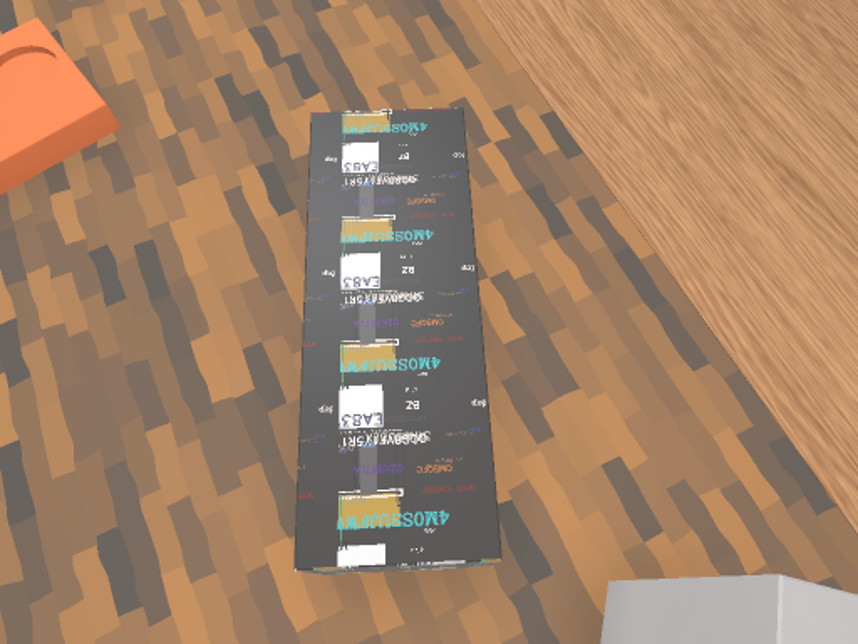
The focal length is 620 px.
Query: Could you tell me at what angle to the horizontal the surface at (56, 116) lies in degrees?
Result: 0 degrees
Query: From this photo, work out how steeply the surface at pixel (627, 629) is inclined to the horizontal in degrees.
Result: 90 degrees
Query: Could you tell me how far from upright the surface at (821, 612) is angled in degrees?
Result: 90 degrees
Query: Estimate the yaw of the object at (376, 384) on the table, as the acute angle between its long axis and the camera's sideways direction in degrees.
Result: 87 degrees
